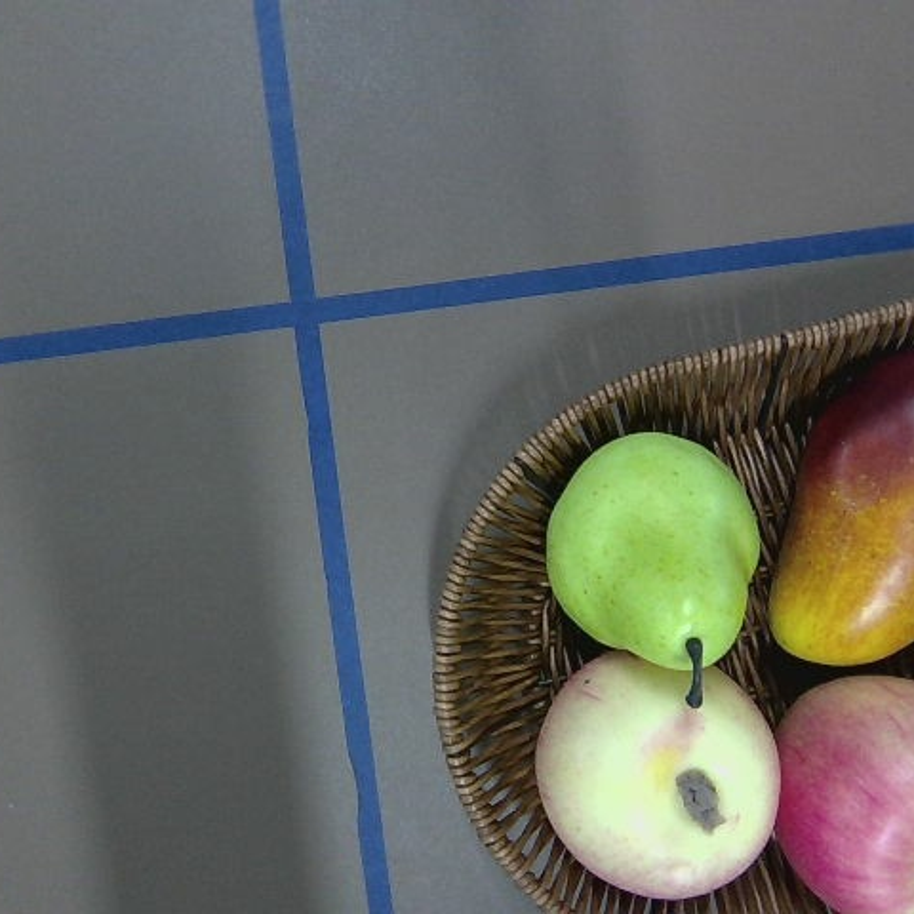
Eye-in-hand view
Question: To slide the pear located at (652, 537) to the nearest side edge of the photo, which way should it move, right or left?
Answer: Right

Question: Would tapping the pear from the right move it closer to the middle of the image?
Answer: Yes

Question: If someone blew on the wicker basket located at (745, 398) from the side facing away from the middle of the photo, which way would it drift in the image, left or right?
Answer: Left

